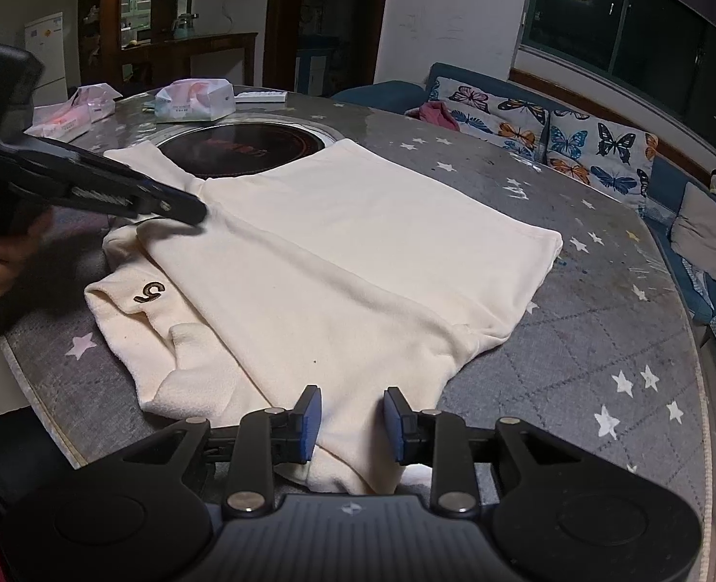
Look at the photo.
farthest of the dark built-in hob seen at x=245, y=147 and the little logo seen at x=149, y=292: The dark built-in hob.
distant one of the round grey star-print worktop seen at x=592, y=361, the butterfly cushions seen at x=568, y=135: The butterfly cushions.
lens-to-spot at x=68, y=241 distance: 24 cm.
